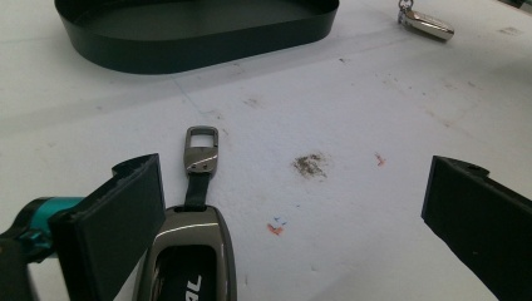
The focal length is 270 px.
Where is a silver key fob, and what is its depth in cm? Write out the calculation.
Location: (430, 25)
Endpoints: (400, 14), (453, 34)
Size in the image = sqrt((453 - 400)^2 + (34 - 14)^2) = 57 px
True size: about 7.5 cm
Distance = focal length * true size / size in the image = 270 * 7.5 / 57 = 35.5 cm
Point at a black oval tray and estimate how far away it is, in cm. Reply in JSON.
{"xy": [207, 35], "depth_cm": 22.8}
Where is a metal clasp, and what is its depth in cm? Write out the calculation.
Location: (200, 158)
Endpoints: (184, 148), (218, 152)
Size in the image = sqrt((218 - 184)^2 + (152 - 148)^2) = 34 px
True size: about 2.1 cm
Distance = focal length * true size / size in the image = 270 * 2.1 / 34 = 16.7 cm
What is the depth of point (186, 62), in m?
0.234
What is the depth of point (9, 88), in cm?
19.9
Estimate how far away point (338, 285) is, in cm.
13.9
